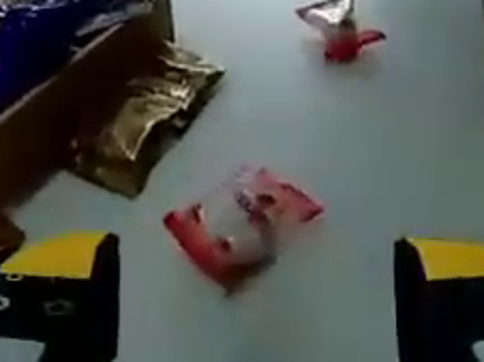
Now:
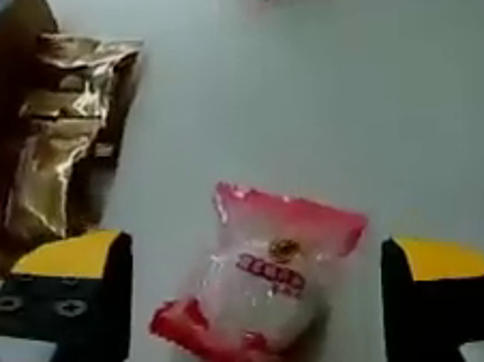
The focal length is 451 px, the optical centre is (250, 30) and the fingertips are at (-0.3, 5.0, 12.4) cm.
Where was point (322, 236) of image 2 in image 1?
[291, 205]
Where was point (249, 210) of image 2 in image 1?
[255, 175]
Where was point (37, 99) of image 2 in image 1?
[145, 78]
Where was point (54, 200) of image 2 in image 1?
[134, 139]
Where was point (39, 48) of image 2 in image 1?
[157, 47]
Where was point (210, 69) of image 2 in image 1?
[270, 98]
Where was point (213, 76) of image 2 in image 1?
[270, 103]
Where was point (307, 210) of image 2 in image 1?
[290, 191]
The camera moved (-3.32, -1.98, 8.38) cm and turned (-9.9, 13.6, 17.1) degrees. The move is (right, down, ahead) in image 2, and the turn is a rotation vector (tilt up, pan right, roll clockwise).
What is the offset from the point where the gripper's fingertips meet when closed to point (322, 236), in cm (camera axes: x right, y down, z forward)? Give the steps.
In image 1: (291, 205)
Lens distortion: noticeable, but triangulation still works here
Corrected for the turn = (291, 205) rotated by (9.9, -13.6, -17.1) degrees = (221, 117)
Shift in y = 117 − 236 = -119 px
Pixels from centre = 117 − 30 = 87 px
Depth = (focal length × move down − pixels from centre × move ahead) ÷ shift = (451 × (-1.98) − 87 × 8.38) ÷ (-119) = (-892.98 − 729.06) ÷ (-119) = -1622.04 ÷ (-119) = 13.6 cm
Right of the camera ≈ 2.4 cm
Down from the camera ≈ 6.8 cm
Offset = (right, down, depth) − fingertips = (2.4, 6.8, 13.6) − (-0.3, 5.0, 12.4) = (2.7, 1.8, 1.2) cm
Would the fingertips close on that exact spot? maybe
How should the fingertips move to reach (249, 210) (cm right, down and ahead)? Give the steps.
In image 1: (255, 175)
Lens distortion: noticeable, but triangulation still works here
Corrected for the turn = (255, 175) rotated by (9.9, -13.6, -17.1) degrees = (180, 103)
Shift in y = 103 − 210 = -107 px
Pixels from centre = 103 − 30 = 73 px
Depth = (focal length × move down − pixels from centre × move ahead) ÷ shift = (451 × (-1.98) − 73 × 8.38) ÷ (-107) = (-892.98 − 611.74) ÷ (-107) = -1504.72 ÷ (-107) = 14.1 cm
Right of the camera ≈ 0.0 cm
Down from the camera ≈ 5.9 cm
Offset = (right, down, depth) − fingertips = (0.0, 5.9, 14.1) − (-0.3, 5.0, 12.4) = (0.3, 0.9, 1.7) cm
Would the fingertips close on that exact spot? no
